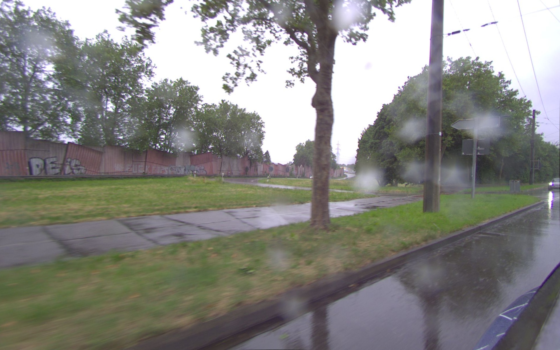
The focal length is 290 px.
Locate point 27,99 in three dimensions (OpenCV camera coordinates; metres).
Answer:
(-26.83, -7.46, 31.24)

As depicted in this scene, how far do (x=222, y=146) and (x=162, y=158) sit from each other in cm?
1987

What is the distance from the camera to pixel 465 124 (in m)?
17.6

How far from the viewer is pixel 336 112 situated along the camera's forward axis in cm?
641

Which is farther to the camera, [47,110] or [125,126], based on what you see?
[125,126]

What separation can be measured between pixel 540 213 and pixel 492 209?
260 cm

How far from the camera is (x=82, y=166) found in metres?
35.7

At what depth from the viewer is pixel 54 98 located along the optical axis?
31.5m

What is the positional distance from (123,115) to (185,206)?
111 ft

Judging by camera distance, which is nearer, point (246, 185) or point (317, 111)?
point (317, 111)

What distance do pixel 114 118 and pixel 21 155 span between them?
38.2 ft

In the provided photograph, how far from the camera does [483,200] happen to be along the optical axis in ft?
46.8

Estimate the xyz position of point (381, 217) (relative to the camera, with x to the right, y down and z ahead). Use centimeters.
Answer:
(309, 128, 849)

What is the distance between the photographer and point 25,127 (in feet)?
98.8

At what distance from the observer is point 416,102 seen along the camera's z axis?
34.0m

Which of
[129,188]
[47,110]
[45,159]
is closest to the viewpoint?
[129,188]

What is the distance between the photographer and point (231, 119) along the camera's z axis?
63.8 meters

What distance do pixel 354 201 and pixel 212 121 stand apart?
4737 centimetres

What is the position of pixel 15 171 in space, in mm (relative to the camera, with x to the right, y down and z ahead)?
(-26550, -15, 29441)

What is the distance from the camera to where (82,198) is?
1328 cm

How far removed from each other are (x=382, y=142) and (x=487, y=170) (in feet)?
55.7

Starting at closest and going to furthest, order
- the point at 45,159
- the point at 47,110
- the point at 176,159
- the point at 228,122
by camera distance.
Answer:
1. the point at 47,110
2. the point at 45,159
3. the point at 176,159
4. the point at 228,122

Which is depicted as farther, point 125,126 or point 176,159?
point 176,159
